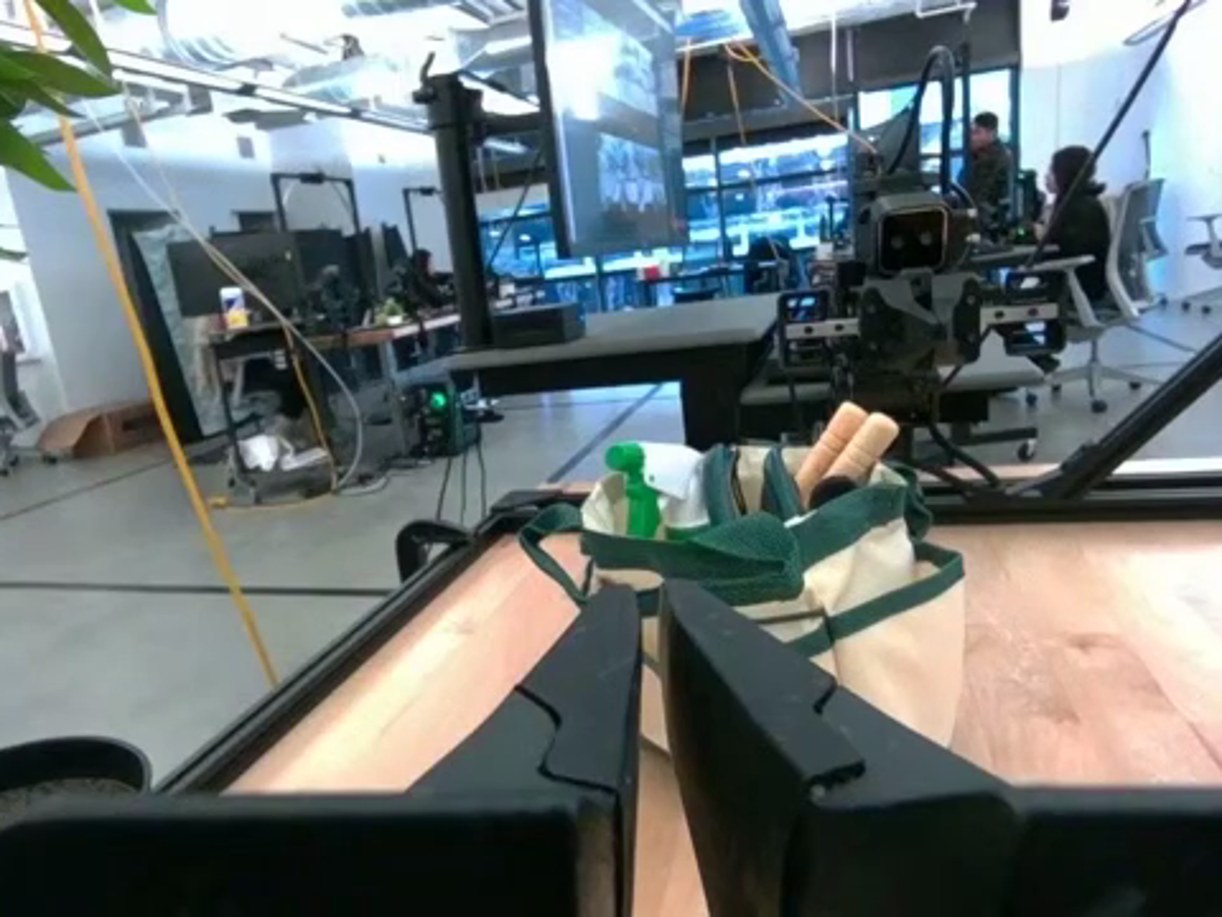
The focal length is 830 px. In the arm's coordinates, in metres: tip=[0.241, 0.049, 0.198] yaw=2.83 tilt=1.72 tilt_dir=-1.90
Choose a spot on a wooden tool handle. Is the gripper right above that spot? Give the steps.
Wooden tool handle: at (874, 436)
Where the gripper would land: below the picture
Gap right in the picture ≈ 0.144 m
Gap up in the picture ≈ 0.319 m
Picture right, in the arm's axes = (cos(yaw), sin(yaw)) = (cos(2.83), sin(2.83)) = (-0.952, 0.307)
Picture up, in the arm's axes = (-sin(yaw), cos(yaw)) = (-0.307, -0.952)
Move = gap right * picture right + gap up * picture up = 0.144 * (-0.952, 0.307) + 0.319 * (-0.307, -0.952) = (-0.235, -0.259) m
New position = tip + move = (0.241, 0.049) + (-0.235, -0.259) = (0.006, -0.210) m
Distance to move = sqrt((-0.235)^2 + (-0.259)^2) = 0.350 m
Lined up (within 0.02 m)? 0.350 >= 0.02, so no
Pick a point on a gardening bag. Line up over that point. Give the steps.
Gardening bag: at (836, 574)
Where the gripper would land: below the picture
Gap right in the picture ≈ 0.087 m
Gap up in the picture ≈ 0.206 m
Picture right, in the arm's axes = (cos(yaw), sin(yaw)) = (cos(2.83), sin(2.83)) = (-0.952, 0.307)
Picture up, in the arm's axes = (-sin(yaw), cos(yaw)) = (-0.307, -0.952)
Move = gap right * picture right + gap up * picture up = 0.087 * (-0.952, 0.307) + 0.206 * (-0.307, -0.952) = (-0.146, -0.169) m
New position = tip + move = (0.241, 0.049) + (-0.146, -0.169) = (0.095, -0.120) m
Distance to move = sqrt((-0.146)^2 + (-0.169)^2) = 0.223 m
Lined up before moving (within 0.02 m)? 0.223 >= 0.02, so no
